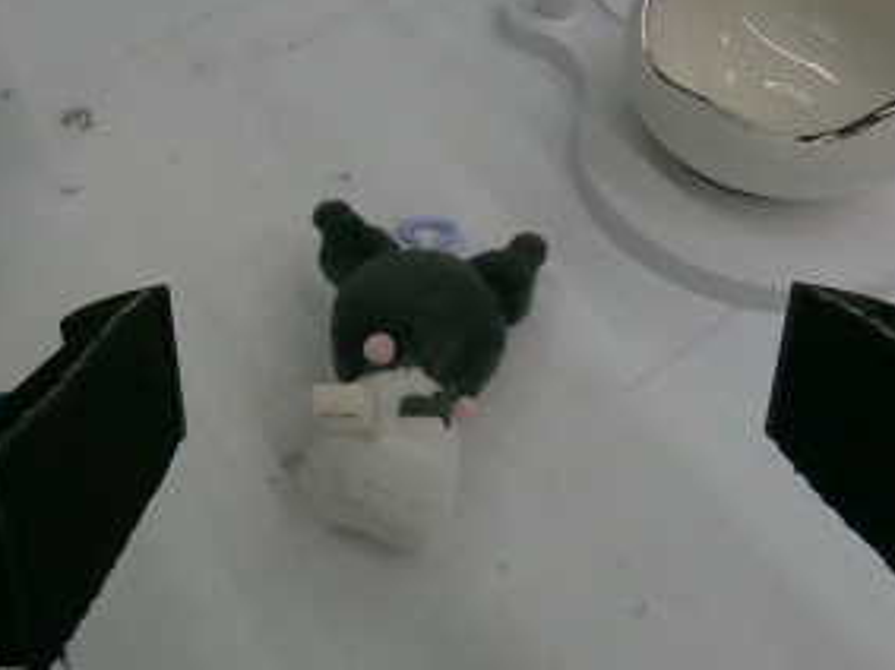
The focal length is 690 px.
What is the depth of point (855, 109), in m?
0.298
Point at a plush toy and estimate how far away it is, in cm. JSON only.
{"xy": [428, 308], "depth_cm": 22.4}
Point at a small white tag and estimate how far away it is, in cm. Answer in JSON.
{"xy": [343, 402], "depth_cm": 19.5}
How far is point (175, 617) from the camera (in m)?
0.219
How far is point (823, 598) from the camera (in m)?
0.218
